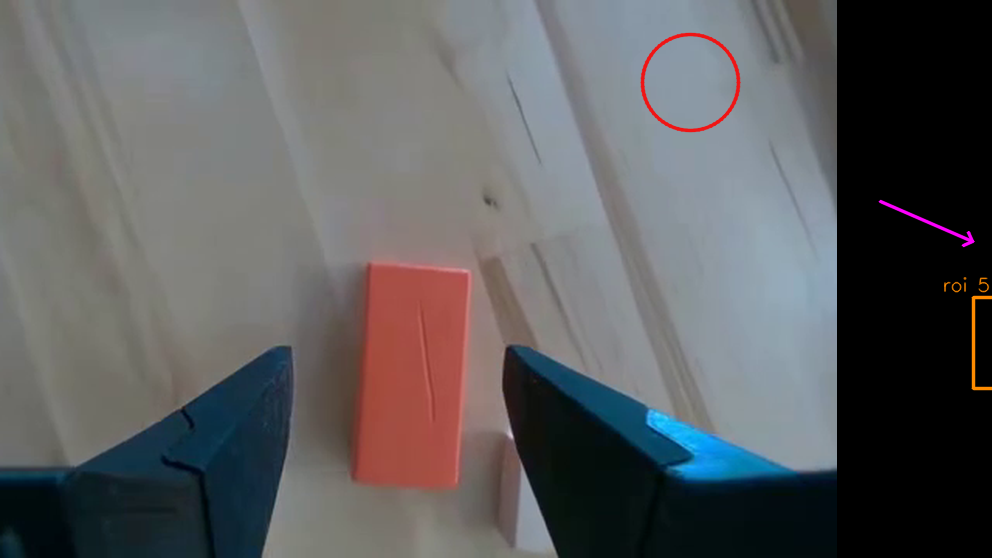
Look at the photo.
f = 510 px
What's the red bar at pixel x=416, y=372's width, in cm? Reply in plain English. Roughly 2.8 cm.
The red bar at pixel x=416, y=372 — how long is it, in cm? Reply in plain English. around 6.0 cm
